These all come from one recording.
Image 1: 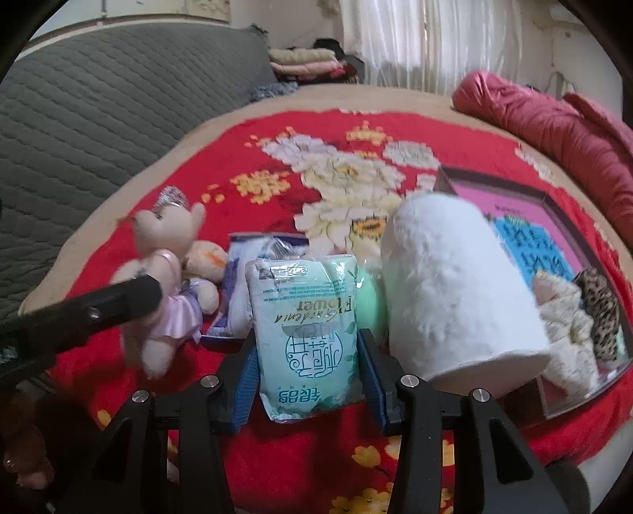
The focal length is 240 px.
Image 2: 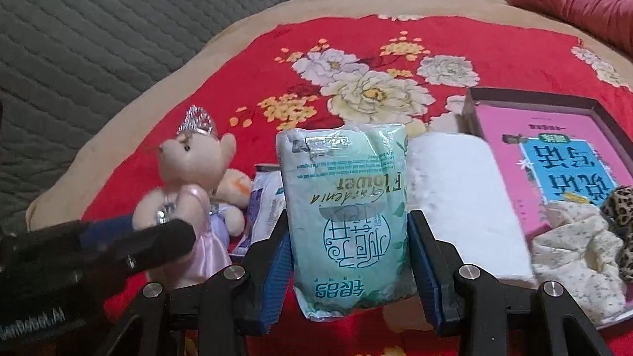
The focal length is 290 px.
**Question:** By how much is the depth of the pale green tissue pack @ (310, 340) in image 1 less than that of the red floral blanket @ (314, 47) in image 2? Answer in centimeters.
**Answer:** 48.7 centimetres

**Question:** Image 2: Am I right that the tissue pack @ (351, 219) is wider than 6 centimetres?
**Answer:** no

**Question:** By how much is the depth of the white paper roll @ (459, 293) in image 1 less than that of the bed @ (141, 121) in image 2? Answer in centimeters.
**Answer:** 32.6 centimetres

